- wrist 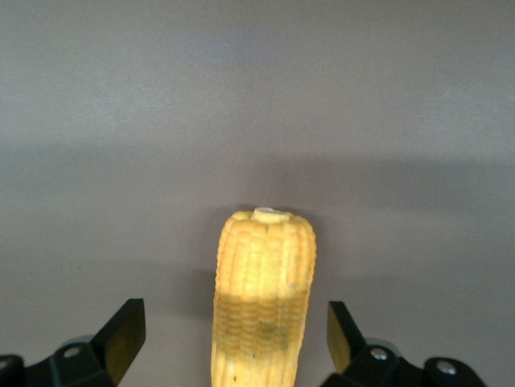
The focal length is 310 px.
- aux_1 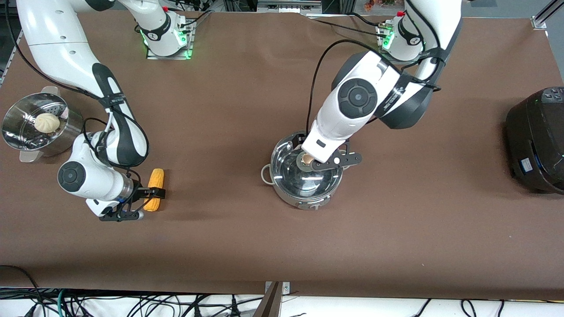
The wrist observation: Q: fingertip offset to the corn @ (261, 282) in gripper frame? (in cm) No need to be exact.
Roughly 1 centimeter to the right, 2 centimeters up and 1 centimeter back.
